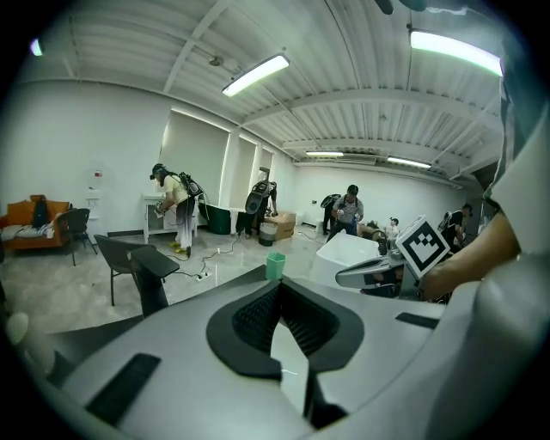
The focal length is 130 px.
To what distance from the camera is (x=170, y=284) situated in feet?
3.492

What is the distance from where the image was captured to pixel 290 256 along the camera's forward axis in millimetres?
2366

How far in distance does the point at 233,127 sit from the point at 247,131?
0.464 metres

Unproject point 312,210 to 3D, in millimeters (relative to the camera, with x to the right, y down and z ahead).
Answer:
(1401, -264, 5008)

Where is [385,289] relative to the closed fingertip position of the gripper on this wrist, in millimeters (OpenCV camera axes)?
(184, 74, 62)

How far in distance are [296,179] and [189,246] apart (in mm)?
4630

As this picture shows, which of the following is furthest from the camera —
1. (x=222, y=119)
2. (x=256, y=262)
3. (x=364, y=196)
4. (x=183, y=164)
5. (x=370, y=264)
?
(x=364, y=196)

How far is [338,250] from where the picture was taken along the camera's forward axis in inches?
64.94

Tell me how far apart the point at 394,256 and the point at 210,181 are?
3.487m

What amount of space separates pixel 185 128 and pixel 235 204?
7.632ft

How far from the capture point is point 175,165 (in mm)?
2197

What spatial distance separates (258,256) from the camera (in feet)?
7.060

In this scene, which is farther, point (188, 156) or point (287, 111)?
point (188, 156)

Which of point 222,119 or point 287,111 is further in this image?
point 222,119

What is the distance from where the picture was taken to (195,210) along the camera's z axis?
2268 millimetres

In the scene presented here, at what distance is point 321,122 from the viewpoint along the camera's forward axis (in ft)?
8.251

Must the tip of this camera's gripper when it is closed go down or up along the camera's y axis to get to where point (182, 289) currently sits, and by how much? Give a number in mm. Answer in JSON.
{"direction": "down", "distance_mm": 695}

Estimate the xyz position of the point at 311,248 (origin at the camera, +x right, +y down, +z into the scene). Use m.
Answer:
(0.801, 0.723, 2.900)

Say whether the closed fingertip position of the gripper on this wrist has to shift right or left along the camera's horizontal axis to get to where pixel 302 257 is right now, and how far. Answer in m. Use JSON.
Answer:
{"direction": "right", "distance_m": 0.474}

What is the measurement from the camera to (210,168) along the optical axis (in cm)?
285.4

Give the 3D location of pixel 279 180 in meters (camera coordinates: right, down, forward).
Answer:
(0.107, -1.428, 4.794)

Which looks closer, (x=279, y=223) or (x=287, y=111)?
(x=287, y=111)

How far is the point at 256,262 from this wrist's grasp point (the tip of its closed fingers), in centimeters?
197.7

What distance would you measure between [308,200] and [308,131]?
273.8cm

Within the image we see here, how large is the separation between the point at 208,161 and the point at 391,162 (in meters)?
5.488

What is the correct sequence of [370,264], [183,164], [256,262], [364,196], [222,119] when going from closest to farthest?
[370,264], [256,262], [183,164], [222,119], [364,196]

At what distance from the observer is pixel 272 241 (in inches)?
106.99
